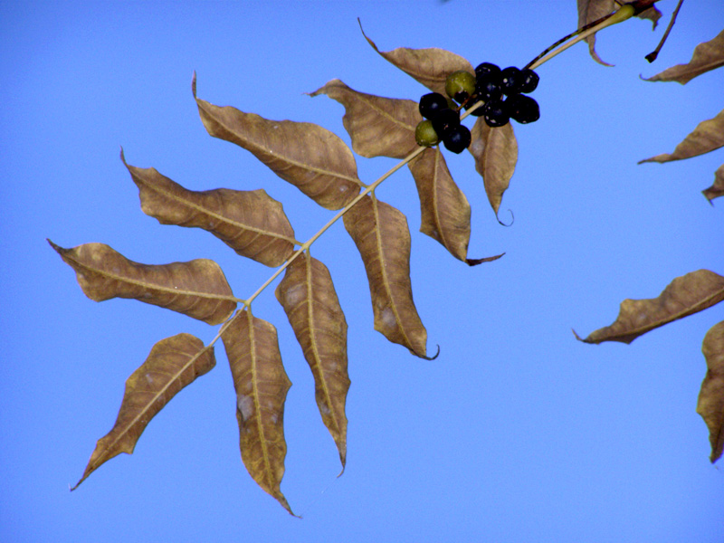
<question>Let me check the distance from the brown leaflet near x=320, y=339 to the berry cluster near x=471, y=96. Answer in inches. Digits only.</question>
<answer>4.2</answer>
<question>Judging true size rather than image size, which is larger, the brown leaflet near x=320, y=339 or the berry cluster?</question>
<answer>brown leaflet</answer>
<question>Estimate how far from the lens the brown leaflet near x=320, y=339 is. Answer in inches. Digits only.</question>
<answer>11.1</answer>
